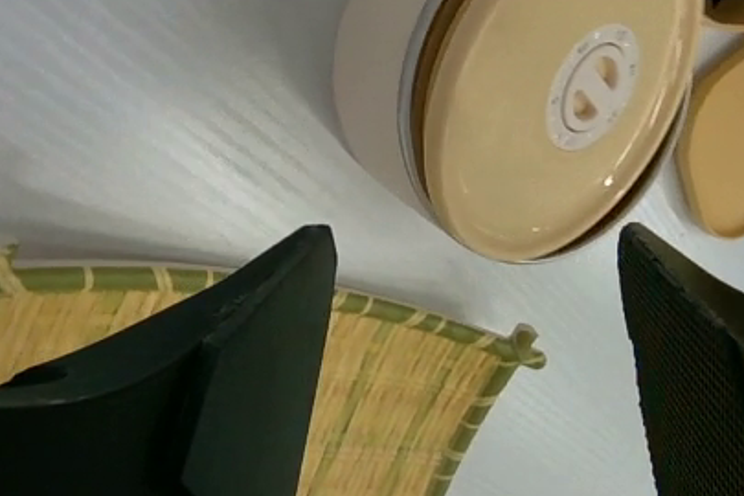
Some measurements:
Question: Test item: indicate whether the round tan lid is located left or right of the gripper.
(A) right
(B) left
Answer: A

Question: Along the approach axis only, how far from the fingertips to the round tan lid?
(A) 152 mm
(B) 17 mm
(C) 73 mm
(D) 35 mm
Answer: C

